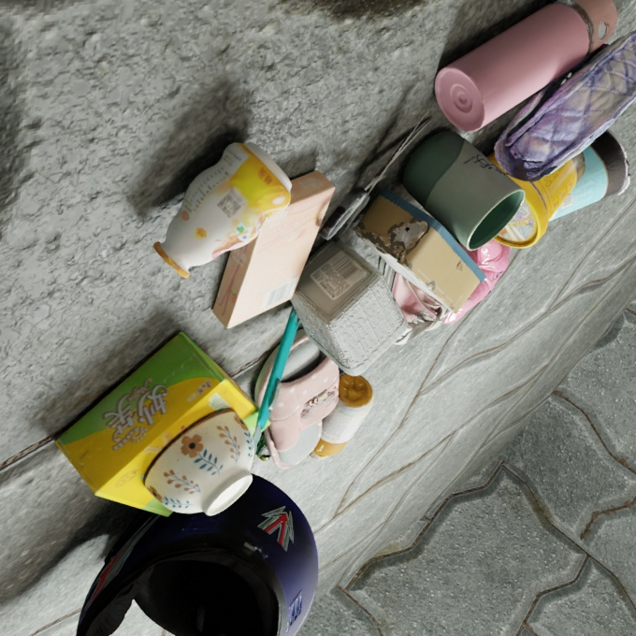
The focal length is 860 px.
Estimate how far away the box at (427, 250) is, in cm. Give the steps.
Opposite edges: (368, 205), (473, 292)
Real size across the view ≈ 14.6 cm
Apparent size = sqrt((473 - 368)^2 + (292 - 205)^2) = 136 px
Distance = focal length * real size / apparent size = 860 * 14.6 / 136 = 92.3 cm
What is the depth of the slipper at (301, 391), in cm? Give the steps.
Opposite edges: (317, 344), (262, 454)
Real size across the view ≈ 15.7 cm
Apparent size = sqrt((317 - 262)^2 + (454 - 344)^2) = 123 px
Distance = focal length * real size / apparent size = 860 * 15.7 / 123 = 109.8 cm
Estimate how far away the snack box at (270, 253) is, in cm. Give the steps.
Opposite edges: (303, 174), (239, 325)
Real size across the view ≈ 15.0 cm
Apparent size = sqrt((303 - 239)^2 + (325 - 174)^2) = 164 px
Distance = focal length * real size / apparent size = 860 * 15.0 / 164 = 78.7 cm
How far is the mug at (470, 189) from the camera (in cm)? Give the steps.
Opposite edges: (416, 146), (503, 229)
Real size across the view ≈ 12.5 cm
Apparent size = sqrt((503 - 416)^2 + (229 - 146)^2) = 120 px
Distance = focal length * real size / apparent size = 860 * 12.5 / 120 = 89.6 cm
